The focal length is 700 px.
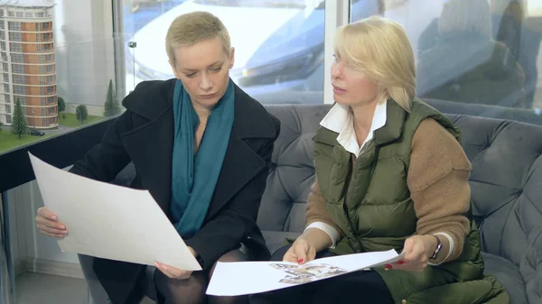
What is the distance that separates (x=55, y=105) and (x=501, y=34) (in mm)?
1663

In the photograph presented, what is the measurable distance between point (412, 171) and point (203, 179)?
0.57m

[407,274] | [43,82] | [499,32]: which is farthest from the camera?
[499,32]

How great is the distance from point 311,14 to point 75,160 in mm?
1167

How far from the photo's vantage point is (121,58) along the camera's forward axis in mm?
2721

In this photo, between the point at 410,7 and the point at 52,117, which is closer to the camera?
the point at 52,117

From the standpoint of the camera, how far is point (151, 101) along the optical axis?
201cm

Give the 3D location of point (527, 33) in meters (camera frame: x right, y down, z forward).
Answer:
(0.97, -0.45, 2.66)

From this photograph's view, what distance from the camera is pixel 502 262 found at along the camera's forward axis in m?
2.17

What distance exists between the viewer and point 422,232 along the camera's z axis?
1738 mm

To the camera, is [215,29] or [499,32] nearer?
[215,29]

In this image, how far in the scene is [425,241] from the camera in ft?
5.31

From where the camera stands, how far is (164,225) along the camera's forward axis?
157cm

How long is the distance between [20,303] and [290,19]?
158 centimetres

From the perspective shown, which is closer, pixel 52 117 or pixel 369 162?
pixel 369 162

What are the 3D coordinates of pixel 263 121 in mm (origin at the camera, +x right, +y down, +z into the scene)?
(-22, -87, 2000)

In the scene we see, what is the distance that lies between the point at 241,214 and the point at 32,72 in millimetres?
816

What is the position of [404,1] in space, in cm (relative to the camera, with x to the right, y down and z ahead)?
(52, -59, 276)

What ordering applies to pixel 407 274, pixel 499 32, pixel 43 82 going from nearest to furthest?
pixel 407 274 < pixel 43 82 < pixel 499 32

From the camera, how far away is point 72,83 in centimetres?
241

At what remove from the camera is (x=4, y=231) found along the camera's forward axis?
2.19 metres

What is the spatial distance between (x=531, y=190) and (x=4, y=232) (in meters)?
1.65

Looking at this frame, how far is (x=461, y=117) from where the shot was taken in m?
2.41
